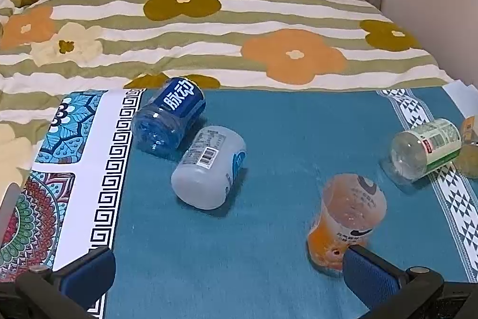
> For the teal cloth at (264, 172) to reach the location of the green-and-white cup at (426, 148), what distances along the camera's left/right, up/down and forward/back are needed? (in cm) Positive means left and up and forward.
(-19.2, +2.8, -4.8)
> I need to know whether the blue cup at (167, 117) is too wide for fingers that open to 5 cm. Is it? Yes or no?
yes
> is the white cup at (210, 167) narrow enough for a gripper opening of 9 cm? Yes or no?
yes
